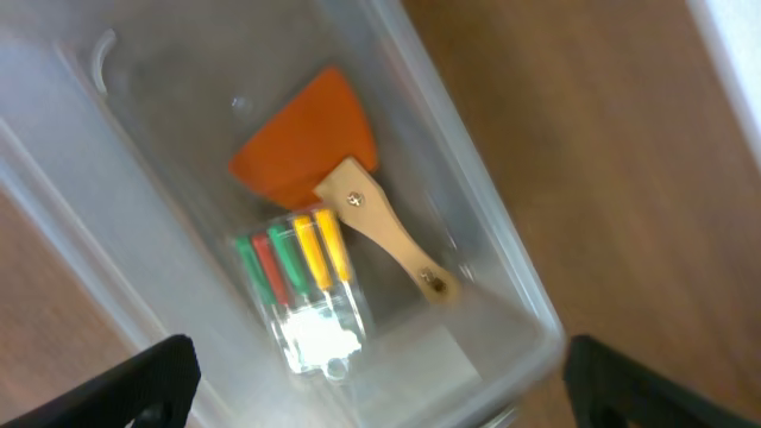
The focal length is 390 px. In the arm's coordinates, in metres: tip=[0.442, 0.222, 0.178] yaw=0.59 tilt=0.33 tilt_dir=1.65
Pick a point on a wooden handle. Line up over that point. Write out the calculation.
Wooden handle: at (350, 190)
Where the gripper would land: (337, 230)
Gap right in the picture ≈ 0.009 m
Gap up in the picture ≈ 0.025 m
Picture right, in the arm's axes = (cos(yaw), sin(yaw)) = (cos(0.59), sin(0.59)) = (0.831, 0.556)
Picture up, in the arm's axes = (-sin(yaw), cos(yaw)) = (-0.556, 0.831)
Move = gap right × picture right + gap up × picture up = 0.009 × (0.831, 0.556) + 0.025 × (-0.556, 0.831) = (-0.006, 0.026) m
Target = tip + move = (0.442, 0.222) + (-0.006, 0.026) = (0.436, 0.248) m
Distance to move = √((-0.006)² + 0.026²) = 0.027 m
Lined up to begin with (within 0.02 m)? 0.027 ≥ 0.02, so no
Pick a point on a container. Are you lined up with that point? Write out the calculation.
Container: at (120, 144)
Where the gripper would land: (337, 230)
Gap right in the picture ≈ -0.142 m
Gap up in the picture ≈ 0.056 m
Picture right, in the arm's axes = (cos(yaw), sin(yaw)) = (cos(0.59), sin(0.59)) = (0.831, 0.556)
Picture up, in the arm's axes = (-sin(yaw), cos(yaw)) = (-0.556, 0.831)
Move = gap right × picture right + gap up × picture up = -0.142 × (0.831, 0.556) + 0.056 × (-0.556, 0.831) = (-0.149, -0.032) m
Target = tip + move = (0.442, 0.222) + (-0.149, -0.032) = (0.293, 0.190) m
Distance to move = √((-0.149)² + (-0.032)²) = 0.152 m
Lined up (within 0.02 m)? 0.152 ≥ 0.02, so no
